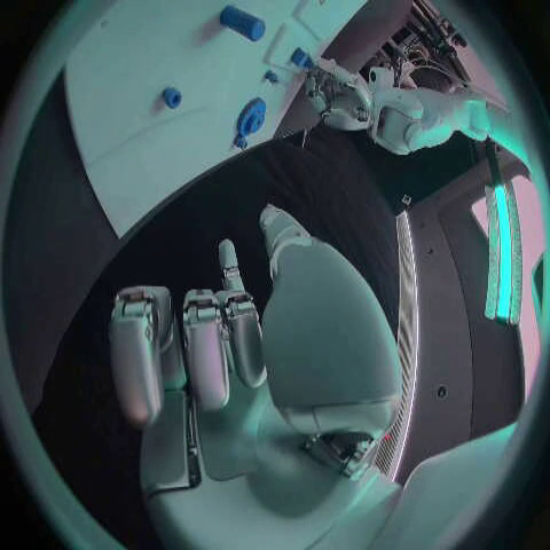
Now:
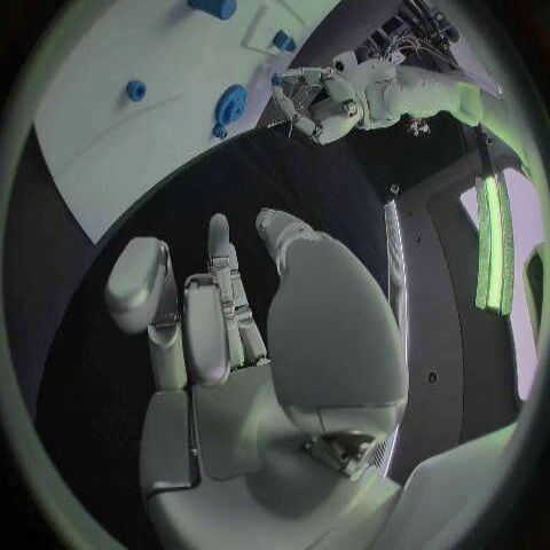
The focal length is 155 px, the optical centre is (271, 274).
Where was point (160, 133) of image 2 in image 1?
[189, 140]
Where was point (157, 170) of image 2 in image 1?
[183, 174]
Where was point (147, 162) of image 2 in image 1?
[174, 166]
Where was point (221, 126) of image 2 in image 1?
[242, 137]
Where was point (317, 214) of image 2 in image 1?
[330, 225]
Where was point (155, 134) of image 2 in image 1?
[184, 140]
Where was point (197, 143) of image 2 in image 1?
[220, 152]
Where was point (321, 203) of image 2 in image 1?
[333, 214]
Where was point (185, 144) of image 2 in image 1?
[209, 152]
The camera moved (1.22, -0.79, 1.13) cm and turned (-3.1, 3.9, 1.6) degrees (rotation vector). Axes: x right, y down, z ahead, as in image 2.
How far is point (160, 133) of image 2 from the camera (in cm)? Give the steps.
Same point in image 1: (189, 140)
Lens distortion: too large to triangulate
Estimated depth ~ 12.5 cm
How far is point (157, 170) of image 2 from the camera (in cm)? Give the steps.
Same point in image 1: (183, 174)
Lens distortion: too large to triangulate
Estimated depth ~ 16.4 cm
